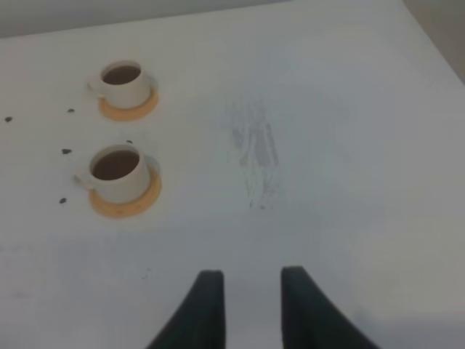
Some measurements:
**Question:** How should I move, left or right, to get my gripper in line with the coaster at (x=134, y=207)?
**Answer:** left

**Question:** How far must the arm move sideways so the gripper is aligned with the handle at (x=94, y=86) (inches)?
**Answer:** 6.3 left

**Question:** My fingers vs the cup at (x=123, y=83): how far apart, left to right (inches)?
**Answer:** 5.1 left

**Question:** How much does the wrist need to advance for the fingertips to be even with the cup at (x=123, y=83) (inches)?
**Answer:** 16.7

